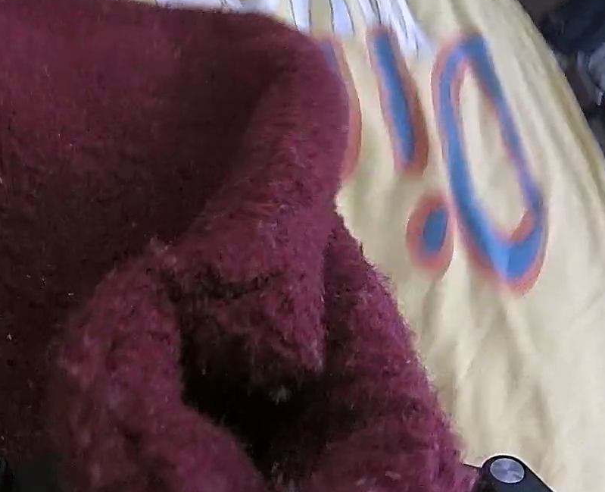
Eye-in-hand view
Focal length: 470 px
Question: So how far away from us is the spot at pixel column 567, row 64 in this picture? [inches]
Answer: 52.4 in.

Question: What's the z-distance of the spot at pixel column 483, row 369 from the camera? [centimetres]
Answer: 22.5 cm.

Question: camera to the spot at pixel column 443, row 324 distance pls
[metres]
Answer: 0.223 m.

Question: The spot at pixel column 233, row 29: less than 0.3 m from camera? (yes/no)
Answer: Yes.

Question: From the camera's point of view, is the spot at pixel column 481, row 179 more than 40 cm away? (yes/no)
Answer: No.

